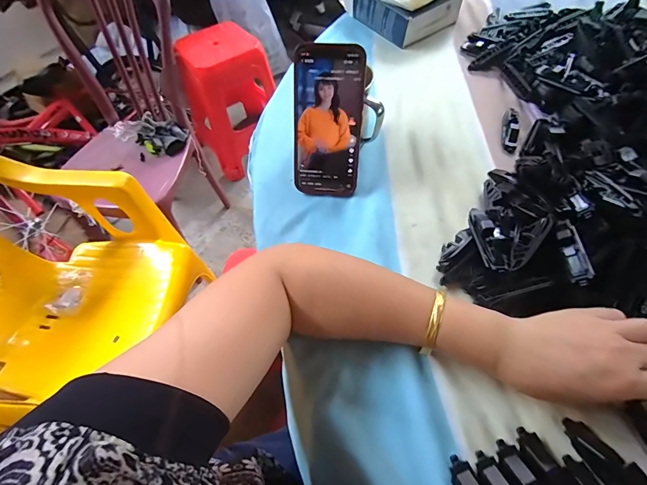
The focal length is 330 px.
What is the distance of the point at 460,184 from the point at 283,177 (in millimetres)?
224

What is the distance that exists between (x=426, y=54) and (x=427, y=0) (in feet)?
0.28

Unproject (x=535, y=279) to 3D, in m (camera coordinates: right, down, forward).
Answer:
(0.196, 0.034, 0.308)

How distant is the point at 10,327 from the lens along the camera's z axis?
0.83 metres

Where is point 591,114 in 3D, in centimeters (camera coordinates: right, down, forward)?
(33.5, -16.0, 41.6)

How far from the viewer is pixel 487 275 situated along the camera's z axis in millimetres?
320

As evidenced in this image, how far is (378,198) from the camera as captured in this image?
40.6cm

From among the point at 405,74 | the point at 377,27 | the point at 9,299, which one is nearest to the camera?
the point at 405,74

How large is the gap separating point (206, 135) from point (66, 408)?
1.60 meters

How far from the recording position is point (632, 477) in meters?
0.24

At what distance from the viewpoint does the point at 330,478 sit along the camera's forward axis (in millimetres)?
306

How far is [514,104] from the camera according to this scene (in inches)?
19.56

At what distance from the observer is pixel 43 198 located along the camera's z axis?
4.439 ft

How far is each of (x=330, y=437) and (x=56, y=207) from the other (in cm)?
161.9

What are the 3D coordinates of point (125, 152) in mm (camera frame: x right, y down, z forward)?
(-675, -306, 1132)

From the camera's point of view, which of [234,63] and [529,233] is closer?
[529,233]

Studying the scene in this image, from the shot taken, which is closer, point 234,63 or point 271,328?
point 271,328

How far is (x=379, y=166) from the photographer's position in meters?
0.43

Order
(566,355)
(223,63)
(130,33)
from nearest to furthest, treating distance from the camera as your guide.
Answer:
(566,355) → (130,33) → (223,63)

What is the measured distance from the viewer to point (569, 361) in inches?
9.23

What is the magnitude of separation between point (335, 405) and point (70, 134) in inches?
68.40

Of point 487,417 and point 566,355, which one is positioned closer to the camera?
point 566,355

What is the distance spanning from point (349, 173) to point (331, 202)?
0.04 meters
